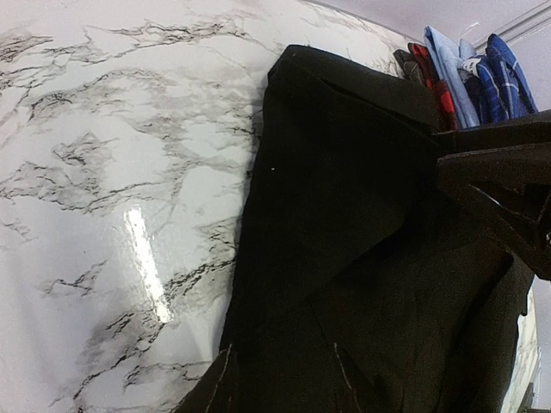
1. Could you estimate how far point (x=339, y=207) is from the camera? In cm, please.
Point (x=339, y=207) sits about 15.1 centimetres away.
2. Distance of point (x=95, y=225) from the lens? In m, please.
Approximately 0.119 metres.
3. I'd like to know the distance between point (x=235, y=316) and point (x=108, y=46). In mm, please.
175 millimetres or so.
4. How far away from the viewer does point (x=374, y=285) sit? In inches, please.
6.8 inches, roughly.
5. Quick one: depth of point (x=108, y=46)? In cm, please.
Approximately 13.8 centimetres.
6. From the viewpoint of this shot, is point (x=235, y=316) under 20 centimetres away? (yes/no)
Yes
